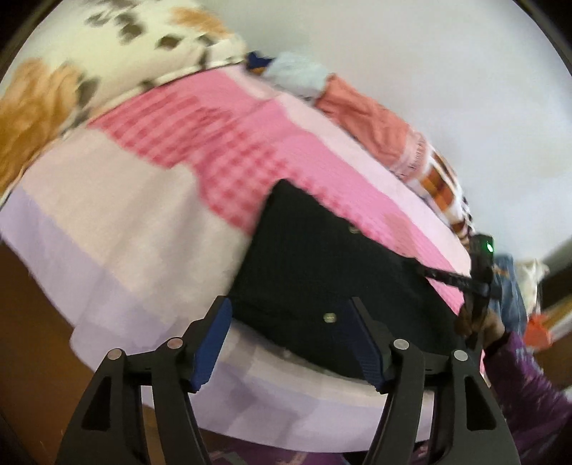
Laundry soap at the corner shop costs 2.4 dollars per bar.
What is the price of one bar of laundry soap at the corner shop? 2.4 dollars
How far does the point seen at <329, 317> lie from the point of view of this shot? 0.220 meters
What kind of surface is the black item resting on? It rests on a pale pinkish surface with a red-and-pink checked area.
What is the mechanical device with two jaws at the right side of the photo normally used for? Gripping and picking up things
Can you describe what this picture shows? A black cloth lies crumpled in front of a gripper's dark jaws, with more fabrics around it and a second gripper at the right.
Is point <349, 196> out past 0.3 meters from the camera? yes
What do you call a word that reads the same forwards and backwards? A palindrome
